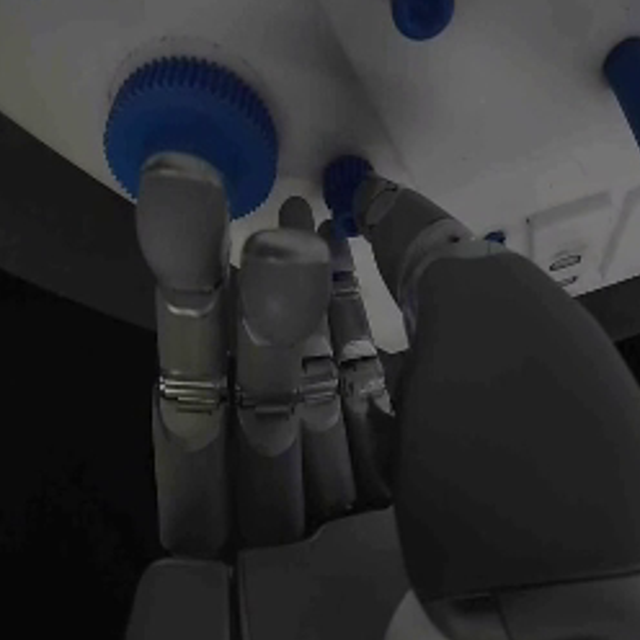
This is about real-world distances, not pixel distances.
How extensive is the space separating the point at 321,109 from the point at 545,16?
75mm

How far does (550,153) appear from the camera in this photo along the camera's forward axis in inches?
4.25

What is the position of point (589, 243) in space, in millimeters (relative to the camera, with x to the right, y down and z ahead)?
(172, -40, 176)

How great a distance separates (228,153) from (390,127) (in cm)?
5.4

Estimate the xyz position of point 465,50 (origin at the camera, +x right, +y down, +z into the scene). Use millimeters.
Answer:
(37, -60, 78)

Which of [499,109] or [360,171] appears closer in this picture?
[499,109]

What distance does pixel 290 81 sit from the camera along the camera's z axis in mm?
102

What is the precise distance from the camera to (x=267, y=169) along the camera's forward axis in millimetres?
120

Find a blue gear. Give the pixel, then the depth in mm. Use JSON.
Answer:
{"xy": [194, 125], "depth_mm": 101}

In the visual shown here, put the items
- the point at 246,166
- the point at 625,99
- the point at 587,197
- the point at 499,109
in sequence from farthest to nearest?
the point at 587,197 → the point at 246,166 → the point at 499,109 → the point at 625,99

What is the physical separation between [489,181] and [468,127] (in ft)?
0.160

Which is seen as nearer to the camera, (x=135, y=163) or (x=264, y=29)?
(x=264, y=29)

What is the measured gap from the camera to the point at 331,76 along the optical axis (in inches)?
3.92

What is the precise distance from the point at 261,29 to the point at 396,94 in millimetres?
42

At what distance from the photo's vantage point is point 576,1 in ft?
0.192

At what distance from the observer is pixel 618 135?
0.107 meters

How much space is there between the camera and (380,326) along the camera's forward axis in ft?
0.967

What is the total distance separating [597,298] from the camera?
28.3 centimetres
